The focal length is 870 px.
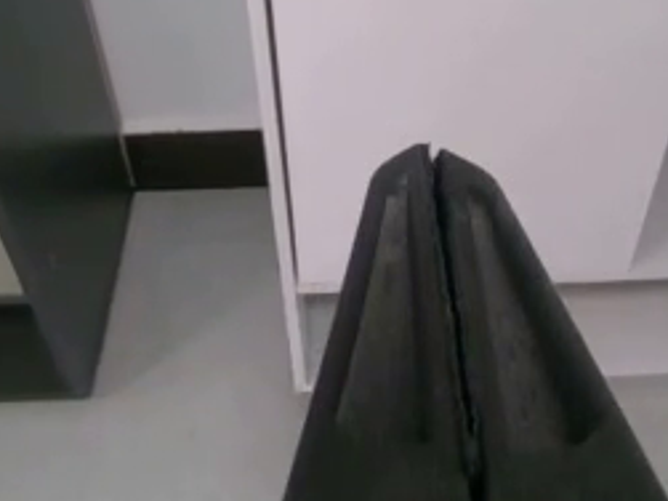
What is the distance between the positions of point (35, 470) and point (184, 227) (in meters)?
0.28

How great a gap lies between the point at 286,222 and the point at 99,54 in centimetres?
33.9

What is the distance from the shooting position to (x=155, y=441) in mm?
735

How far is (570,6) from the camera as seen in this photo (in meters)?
0.48

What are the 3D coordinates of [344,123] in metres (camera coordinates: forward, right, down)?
(0.540, 0.007, -0.079)

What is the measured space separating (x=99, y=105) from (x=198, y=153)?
0.396ft

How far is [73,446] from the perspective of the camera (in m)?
0.73

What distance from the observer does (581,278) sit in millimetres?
656

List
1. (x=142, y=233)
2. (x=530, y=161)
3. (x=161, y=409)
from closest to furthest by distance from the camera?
(x=530, y=161) < (x=161, y=409) < (x=142, y=233)

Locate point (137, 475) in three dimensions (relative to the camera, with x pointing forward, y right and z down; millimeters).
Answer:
(716, -158, 181)

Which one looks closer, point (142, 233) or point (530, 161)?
point (530, 161)

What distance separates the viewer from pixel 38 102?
0.67 m

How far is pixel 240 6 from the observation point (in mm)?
799

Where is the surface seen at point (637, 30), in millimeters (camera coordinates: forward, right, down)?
(494, 176, -127)

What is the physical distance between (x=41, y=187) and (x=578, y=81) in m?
0.40

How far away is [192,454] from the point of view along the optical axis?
0.73 m

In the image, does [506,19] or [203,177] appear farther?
[203,177]

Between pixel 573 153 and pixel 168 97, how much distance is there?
0.46m

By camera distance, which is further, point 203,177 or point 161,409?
point 203,177

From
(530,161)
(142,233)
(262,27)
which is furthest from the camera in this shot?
(142,233)

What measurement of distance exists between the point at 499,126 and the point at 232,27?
36.1 centimetres

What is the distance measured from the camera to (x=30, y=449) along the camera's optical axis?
2.402ft

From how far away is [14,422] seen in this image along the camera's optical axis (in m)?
0.75
